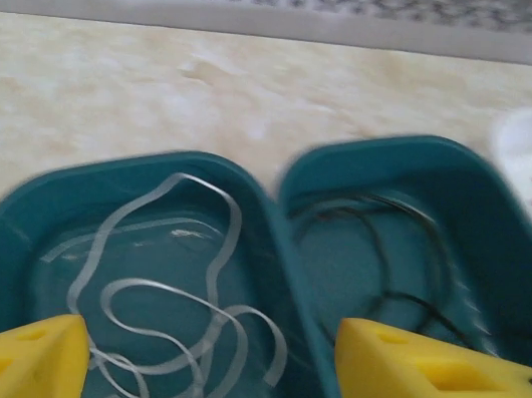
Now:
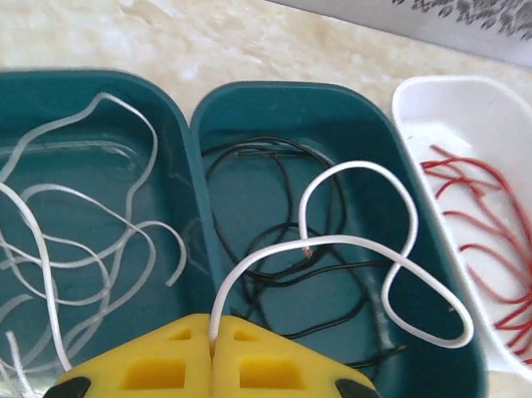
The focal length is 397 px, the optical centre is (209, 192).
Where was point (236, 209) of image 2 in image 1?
[326, 279]
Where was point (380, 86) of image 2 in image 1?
[466, 120]
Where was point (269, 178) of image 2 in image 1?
[357, 240]
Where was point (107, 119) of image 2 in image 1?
[180, 194]
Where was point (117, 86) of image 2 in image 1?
[192, 164]
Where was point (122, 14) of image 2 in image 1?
[183, 79]
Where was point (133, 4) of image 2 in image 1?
[192, 67]
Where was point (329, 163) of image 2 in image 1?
[423, 217]
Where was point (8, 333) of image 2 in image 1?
out of view
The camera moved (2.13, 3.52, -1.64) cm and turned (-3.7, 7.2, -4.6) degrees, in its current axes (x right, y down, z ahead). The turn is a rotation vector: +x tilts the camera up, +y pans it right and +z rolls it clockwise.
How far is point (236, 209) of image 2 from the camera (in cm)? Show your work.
Match in image 1: (326, 279)
Lens distortion: small
Corrected for the turn = (326, 279) rotated by (3.7, -7.2, 4.6) degrees = (266, 257)
Parallax in y = 257 − 209 = 48 px
Pixels from centre = 257 − 192 = 65 px
Depth = (focal length × move down − pixels from centre × move ahead) / parallax = (397 × 3.52 − 65 × (-1.64)) / 48 = (1397.44 − (-106.6)) / 48 = 1504.04 / 48 = 31.3 cm
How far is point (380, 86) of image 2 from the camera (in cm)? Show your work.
Match in image 1: (466, 120)
Lens distortion: small
Corrected for the turn = (466, 120) rotated by (3.7, -7.2, 4.6) degrees = (408, 117)
Parallax in y = 117 − 86 = 31 px
Pixels from centre = 117 − 192 = -75 px
Depth = (focal length × move down − pixels from centre × move ahead) / parallax = (397 × 3.52 − (-75) × (-1.64)) / 31 = (1397.44 − 123) / 31 = 1274.44 / 31 = 41.1 cm
